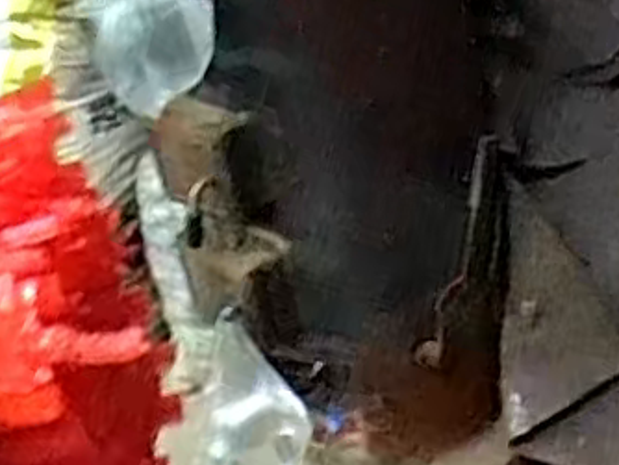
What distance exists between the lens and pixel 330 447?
5.031 feet

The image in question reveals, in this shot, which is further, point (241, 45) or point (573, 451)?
point (573, 451)

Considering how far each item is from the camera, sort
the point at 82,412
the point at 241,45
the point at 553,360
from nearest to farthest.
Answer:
the point at 82,412 < the point at 241,45 < the point at 553,360

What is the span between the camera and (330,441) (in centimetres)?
153.9

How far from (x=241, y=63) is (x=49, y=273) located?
1001mm

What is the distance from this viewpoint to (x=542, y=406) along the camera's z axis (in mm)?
1426

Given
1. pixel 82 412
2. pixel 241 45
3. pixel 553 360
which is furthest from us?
pixel 553 360

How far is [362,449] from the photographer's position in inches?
60.15

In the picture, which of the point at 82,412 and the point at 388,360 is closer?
the point at 82,412

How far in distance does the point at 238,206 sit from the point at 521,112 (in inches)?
20.03

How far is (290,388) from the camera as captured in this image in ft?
4.629

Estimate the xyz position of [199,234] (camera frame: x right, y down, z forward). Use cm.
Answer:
(-13.1, 0.2, 130.1)

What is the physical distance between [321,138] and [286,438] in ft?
1.284

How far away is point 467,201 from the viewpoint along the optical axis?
131.5cm

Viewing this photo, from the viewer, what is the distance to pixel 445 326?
1.413 metres

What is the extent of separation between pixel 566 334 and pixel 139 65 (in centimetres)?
68.2

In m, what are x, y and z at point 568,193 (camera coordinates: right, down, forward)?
(0.351, -0.052, 1.417)

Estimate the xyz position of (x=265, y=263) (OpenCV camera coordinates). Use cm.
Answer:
(-5.3, 3.9, 135.1)

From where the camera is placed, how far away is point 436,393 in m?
1.473

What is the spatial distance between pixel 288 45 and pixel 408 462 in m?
0.613

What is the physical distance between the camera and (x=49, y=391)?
11.38 inches

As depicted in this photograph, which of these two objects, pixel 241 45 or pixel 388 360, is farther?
pixel 388 360

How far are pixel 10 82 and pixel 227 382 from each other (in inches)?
23.02
